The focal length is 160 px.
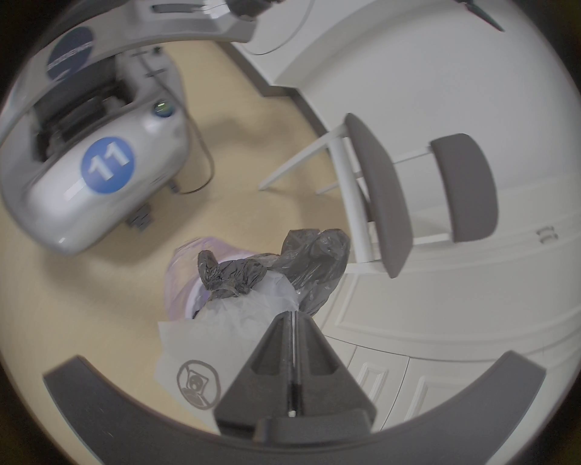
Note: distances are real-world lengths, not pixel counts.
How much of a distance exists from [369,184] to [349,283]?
1.875 feet

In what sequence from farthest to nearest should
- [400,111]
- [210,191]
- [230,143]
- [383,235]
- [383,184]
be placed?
[400,111] → [230,143] → [210,191] → [383,184] → [383,235]

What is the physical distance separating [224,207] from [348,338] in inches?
25.81

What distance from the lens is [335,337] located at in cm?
53.3

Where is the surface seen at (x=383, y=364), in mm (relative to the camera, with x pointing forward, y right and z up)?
(345, 282, -399)

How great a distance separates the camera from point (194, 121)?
47.6 cm

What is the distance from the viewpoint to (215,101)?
54.7cm

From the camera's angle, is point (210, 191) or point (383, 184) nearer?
point (383, 184)

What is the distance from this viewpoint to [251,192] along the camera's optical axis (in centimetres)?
59.6

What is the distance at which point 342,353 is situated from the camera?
46.3cm

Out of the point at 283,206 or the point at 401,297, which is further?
the point at 283,206

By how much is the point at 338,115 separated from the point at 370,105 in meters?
0.221

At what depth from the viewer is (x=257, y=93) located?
2.403 ft

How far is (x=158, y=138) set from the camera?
0.638 ft

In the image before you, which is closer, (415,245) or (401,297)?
(401,297)

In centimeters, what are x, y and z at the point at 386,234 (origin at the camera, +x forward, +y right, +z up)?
(27.6, 18.6, -0.2)

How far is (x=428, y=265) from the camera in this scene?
505 mm

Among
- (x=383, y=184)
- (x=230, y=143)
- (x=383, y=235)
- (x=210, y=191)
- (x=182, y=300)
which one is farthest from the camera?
(x=230, y=143)

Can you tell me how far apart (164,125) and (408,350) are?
807 mm

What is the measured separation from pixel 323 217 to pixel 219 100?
0.811 metres

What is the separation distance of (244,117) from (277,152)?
0.779 ft

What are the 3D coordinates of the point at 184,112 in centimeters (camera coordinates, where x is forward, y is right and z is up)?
(23.1, -21.7, 24.6)

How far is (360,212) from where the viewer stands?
32.2cm
